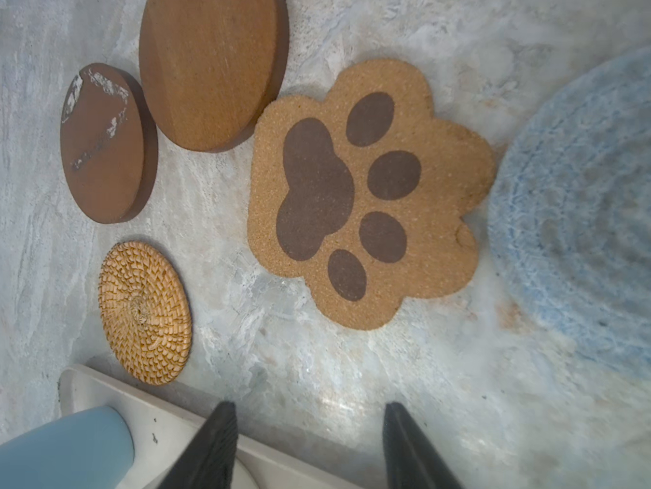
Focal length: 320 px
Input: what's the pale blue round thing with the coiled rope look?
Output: a woven placemat or trivet
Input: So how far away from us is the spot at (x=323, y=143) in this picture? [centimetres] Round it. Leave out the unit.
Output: 16
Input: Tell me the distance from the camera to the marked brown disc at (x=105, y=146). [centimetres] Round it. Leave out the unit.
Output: 23
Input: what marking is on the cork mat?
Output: it has a dark brown paw print on it.
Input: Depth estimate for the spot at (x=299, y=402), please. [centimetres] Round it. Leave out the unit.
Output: 19
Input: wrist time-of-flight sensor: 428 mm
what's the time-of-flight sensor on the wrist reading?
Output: 428 mm
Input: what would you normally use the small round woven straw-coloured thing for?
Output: resting a drink on
